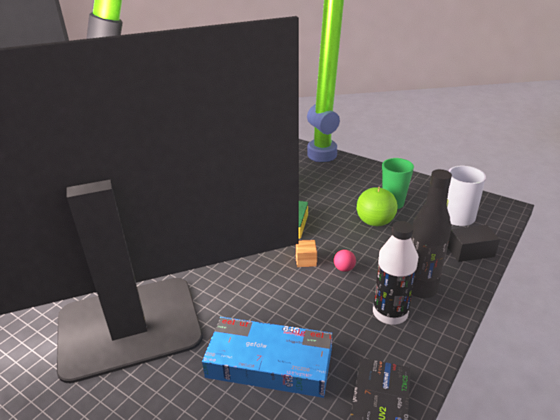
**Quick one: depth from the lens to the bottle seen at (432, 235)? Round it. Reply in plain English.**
Somewhere near 78 cm.

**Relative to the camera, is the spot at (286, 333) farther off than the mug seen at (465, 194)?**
No

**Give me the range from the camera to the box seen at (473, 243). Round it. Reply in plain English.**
91 cm.

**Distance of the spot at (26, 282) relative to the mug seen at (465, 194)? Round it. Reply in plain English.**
approx 79 cm

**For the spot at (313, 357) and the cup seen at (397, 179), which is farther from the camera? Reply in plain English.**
The cup seen at (397, 179) sits farther back.

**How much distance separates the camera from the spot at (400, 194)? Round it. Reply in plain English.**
Depth: 106 cm.

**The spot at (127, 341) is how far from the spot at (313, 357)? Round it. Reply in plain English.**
About 29 cm, straight-line.

